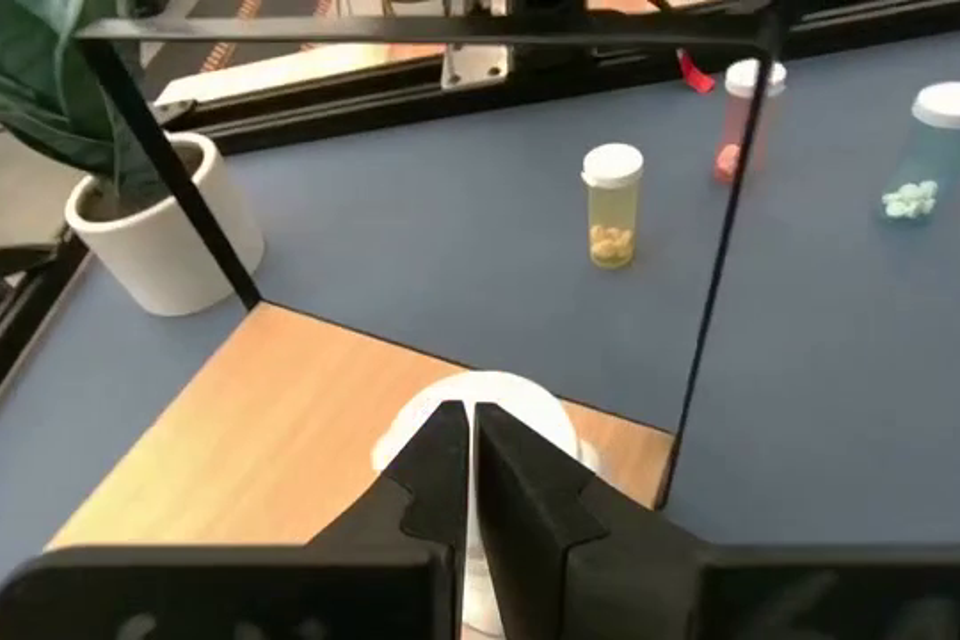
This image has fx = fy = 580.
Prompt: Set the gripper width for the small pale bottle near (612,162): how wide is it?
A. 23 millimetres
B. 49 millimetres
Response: A. 23 millimetres

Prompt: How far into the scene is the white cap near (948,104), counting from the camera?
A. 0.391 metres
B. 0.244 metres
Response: B. 0.244 metres

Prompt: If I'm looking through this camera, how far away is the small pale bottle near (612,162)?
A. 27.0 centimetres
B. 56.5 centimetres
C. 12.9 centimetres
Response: A. 27.0 centimetres

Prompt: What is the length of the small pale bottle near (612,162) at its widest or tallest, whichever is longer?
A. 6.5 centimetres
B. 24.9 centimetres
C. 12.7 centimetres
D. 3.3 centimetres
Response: A. 6.5 centimetres

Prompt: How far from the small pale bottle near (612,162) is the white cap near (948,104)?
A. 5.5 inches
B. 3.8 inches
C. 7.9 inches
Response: A. 5.5 inches

